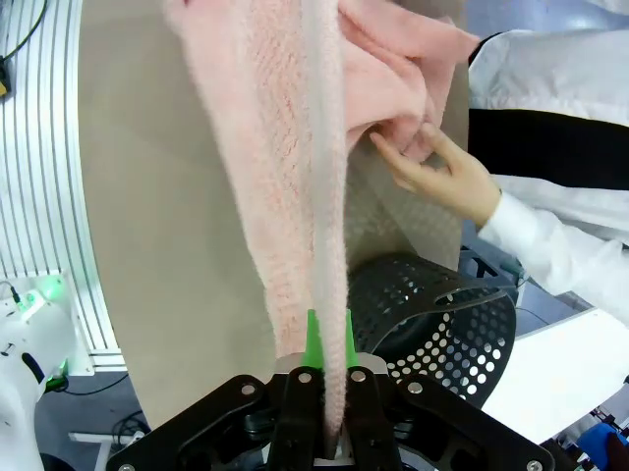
Operator: Which one is closer up, the spot at pixel column 428, row 325 or the spot at pixel column 536, row 23? Format: JSON
Robot: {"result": "spot at pixel column 428, row 325"}
Operator: what is distance of the spot at pixel column 596, row 311 to the camera
Use cm. Format: JSON
Robot: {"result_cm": 81.8}
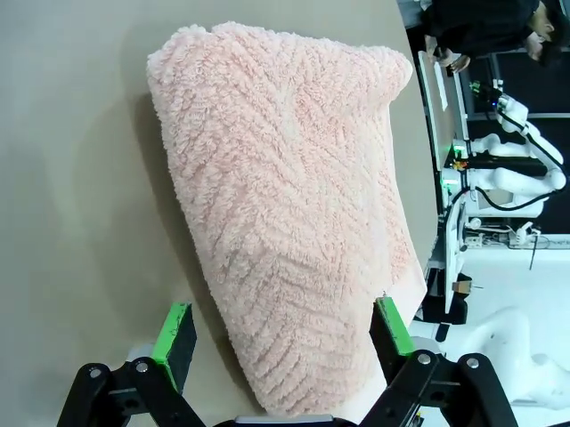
Operator: Which one is closer up, the spot at pixel column 427, row 30 or the spot at pixel column 205, row 213? Format: JSON
Robot: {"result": "spot at pixel column 205, row 213"}
Operator: what is distance of the spot at pixel column 483, row 370 to the camera
Use cm. Format: JSON
Robot: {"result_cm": 8.2}
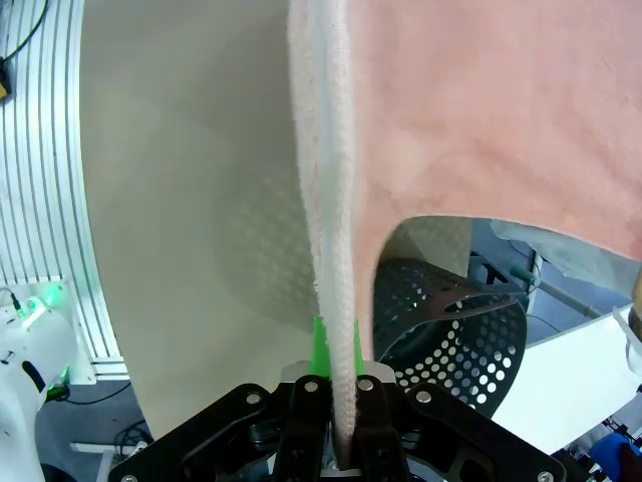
Operator: Which one is closer up, the spot at pixel column 455, row 219 or the spot at pixel column 507, row 299? Format: JSON
Robot: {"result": "spot at pixel column 507, row 299"}
Operator: what is distance of the spot at pixel column 85, row 393 to the camera
Use cm. Format: JSON
Robot: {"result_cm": 143.5}
